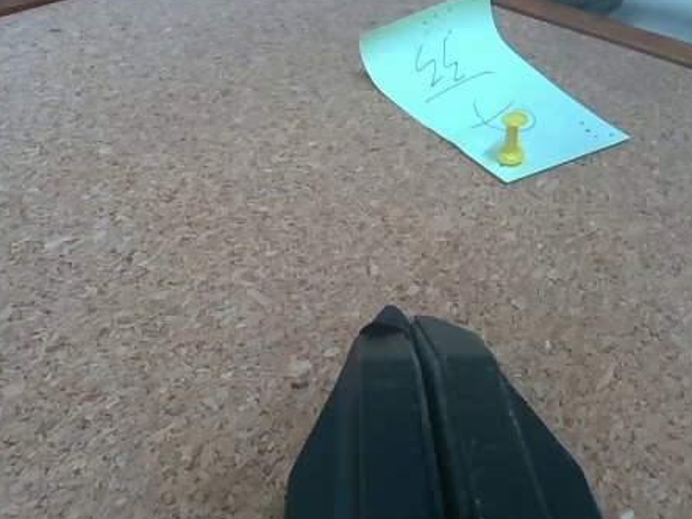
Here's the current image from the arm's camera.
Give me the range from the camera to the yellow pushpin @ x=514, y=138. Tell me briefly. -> The yellow pushpin @ x=514, y=138 is at a depth of 167 mm.
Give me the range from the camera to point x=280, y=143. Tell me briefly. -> Point x=280, y=143 is at a depth of 166 mm.
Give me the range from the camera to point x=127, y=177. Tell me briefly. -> Point x=127, y=177 is at a depth of 150 mm.
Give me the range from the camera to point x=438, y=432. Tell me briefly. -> Point x=438, y=432 is at a depth of 67 mm.
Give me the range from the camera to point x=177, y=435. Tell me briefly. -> Point x=177, y=435 is at a depth of 99 mm.
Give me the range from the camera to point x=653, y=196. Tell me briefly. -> Point x=653, y=196 is at a depth of 160 mm.
